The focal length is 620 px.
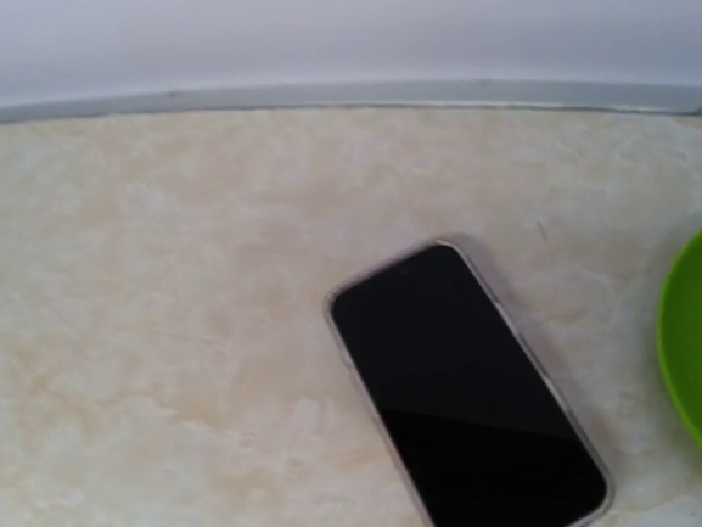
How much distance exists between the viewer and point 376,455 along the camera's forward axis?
0.879 ft

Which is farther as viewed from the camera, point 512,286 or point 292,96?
point 292,96

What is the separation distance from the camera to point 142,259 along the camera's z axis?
1.203 ft

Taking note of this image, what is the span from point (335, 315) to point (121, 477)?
13.6cm

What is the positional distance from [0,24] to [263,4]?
226 mm

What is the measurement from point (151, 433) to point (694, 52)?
1.228 feet

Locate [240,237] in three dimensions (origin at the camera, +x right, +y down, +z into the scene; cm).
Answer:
(-6.4, -1.5, 35.7)

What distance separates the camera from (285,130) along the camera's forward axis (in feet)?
1.302

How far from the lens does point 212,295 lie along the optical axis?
339 mm

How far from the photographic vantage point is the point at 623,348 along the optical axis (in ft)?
0.872

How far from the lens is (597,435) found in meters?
0.248

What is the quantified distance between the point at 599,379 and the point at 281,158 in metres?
0.228

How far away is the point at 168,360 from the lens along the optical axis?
12.69 inches

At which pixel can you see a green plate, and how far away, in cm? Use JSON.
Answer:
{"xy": [696, 347], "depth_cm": 25.0}

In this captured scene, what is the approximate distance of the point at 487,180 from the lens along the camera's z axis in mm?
336

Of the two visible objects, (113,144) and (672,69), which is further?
(113,144)

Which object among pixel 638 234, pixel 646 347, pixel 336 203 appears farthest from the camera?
pixel 336 203

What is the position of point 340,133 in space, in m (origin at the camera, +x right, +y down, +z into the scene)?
(-0.007, -0.081, 0.384)
